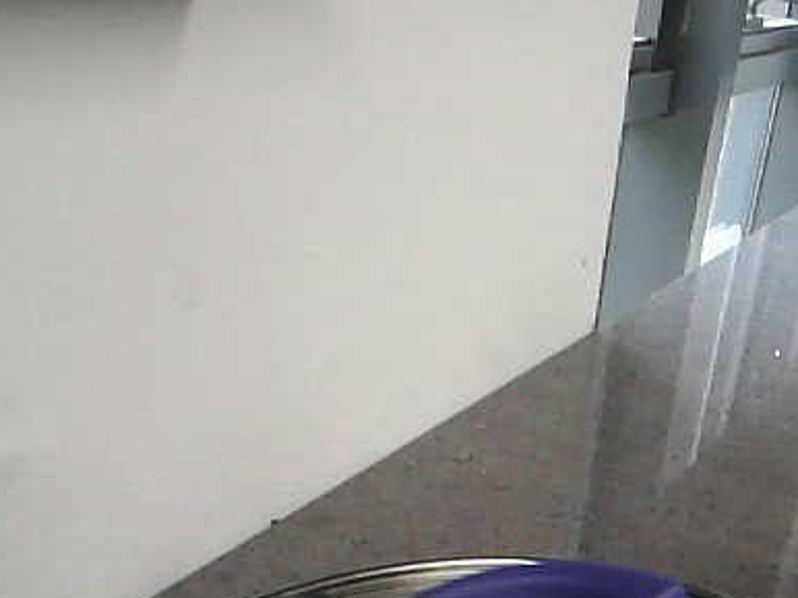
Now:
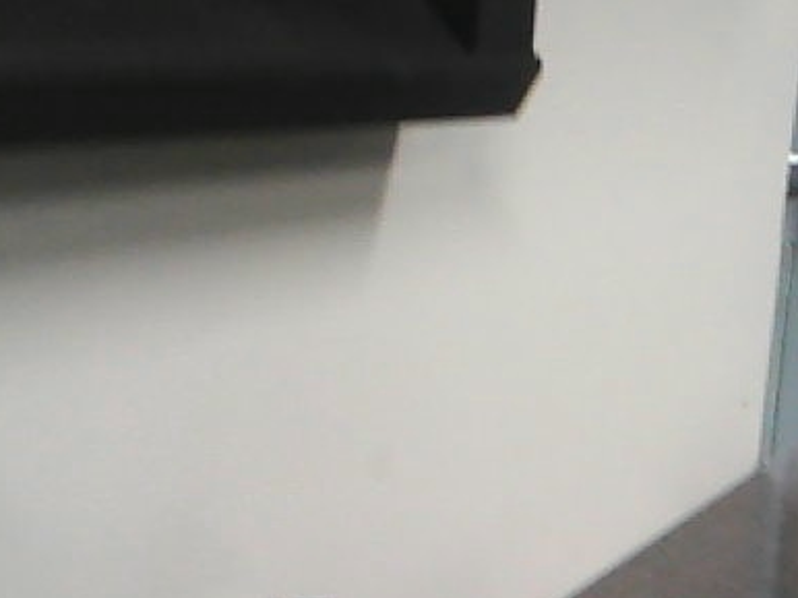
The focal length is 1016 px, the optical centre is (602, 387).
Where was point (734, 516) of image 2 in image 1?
[569, 373]
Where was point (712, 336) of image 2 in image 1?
[548, 187]
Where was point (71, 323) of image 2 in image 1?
out of view
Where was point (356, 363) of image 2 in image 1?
[163, 171]
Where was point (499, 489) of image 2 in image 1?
[327, 329]
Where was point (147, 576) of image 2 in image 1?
out of view
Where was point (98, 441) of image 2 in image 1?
out of view
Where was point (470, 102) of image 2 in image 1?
out of view
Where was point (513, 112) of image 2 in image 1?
out of view
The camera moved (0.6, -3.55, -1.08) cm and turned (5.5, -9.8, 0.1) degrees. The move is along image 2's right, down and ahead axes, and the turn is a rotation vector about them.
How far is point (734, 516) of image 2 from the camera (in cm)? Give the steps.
Same point in image 1: (569, 373)
Lens distortion: small
Corrected for the turn = (569, 373) rotated by (-5.5, 9.8, -0.1) degrees = (744, 471)
Parallax in y = 471 - 516 = -45 px
Pixels from centre = 471 - 387 = 84 px
Depth = (focal length * move down - pixels from centre * move ahead) / parallax = (1016 * (-3.55) - 84 * (-1.08)) / (-45) = (-3606.8 - (-90.72)) / (-45) = -3516.08 / (-45) = 78.1 cm
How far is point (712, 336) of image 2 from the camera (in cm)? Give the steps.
Same point in image 1: (548, 187)
Lens distortion: small
Corrected for the turn = (548, 187) rotated by (-5.5, 9.8, -0.1) degrees = (722, 286)
Parallax in y = 286 - 336 = -50 px
Pixels from centre = 286 - 387 = -101 px
Depth = (focal length * move down - pixels from centre * move ahead) / parallax = (1016 * (-3.55) - (-101) * (-1.08)) / (-50) = (-3606.8 - 109.08) / (-50) = -3715.88 / (-50) = 74.3 cm
